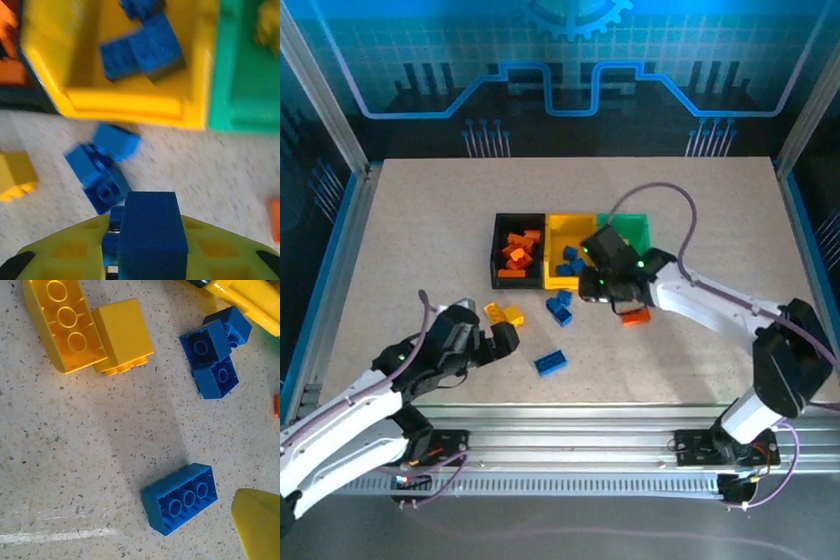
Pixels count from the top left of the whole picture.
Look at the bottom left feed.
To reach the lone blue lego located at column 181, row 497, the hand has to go right.
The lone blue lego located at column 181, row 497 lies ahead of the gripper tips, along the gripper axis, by 7.5 centimeters.
